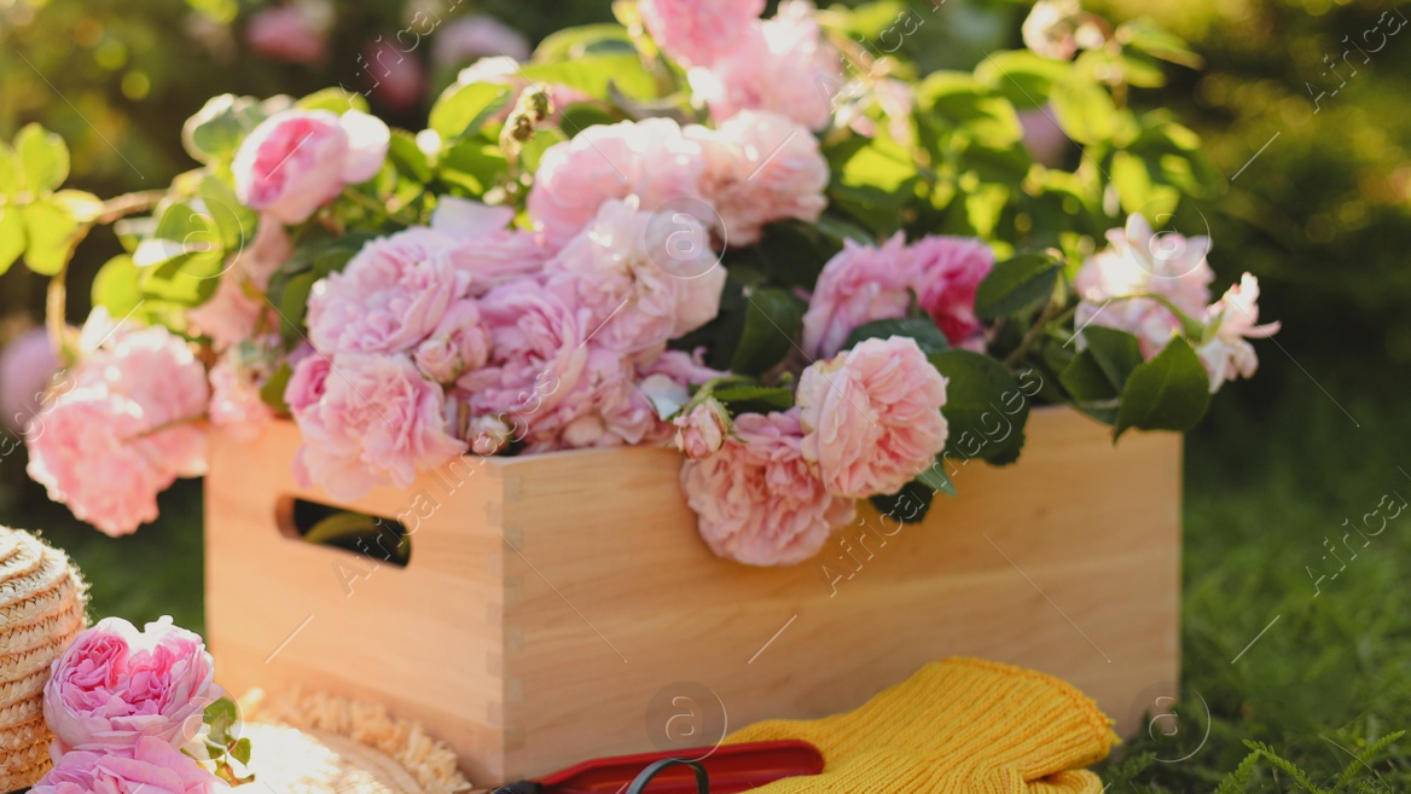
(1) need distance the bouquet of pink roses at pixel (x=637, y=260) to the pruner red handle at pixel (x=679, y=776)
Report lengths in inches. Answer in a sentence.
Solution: A string stretched from the bouquet of pink roses at pixel (x=637, y=260) to the pruner red handle at pixel (x=679, y=776) would measure 6.9 in.
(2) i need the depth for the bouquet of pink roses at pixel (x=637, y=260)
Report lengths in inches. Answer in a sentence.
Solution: The scene depth at the bouquet of pink roses at pixel (x=637, y=260) is 34.2 in.
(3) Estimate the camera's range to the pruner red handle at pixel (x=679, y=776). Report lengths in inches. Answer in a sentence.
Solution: Measured from the camera, the pruner red handle at pixel (x=679, y=776) is 33.5 in away.
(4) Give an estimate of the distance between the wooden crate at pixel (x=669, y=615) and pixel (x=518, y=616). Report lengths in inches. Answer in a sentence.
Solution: The distance from the wooden crate at pixel (x=669, y=615) to pixel (x=518, y=616) is 2.5 in.
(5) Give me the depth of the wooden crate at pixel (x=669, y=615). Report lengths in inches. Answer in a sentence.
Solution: Measured from the camera, the wooden crate at pixel (x=669, y=615) is 34.9 in away.
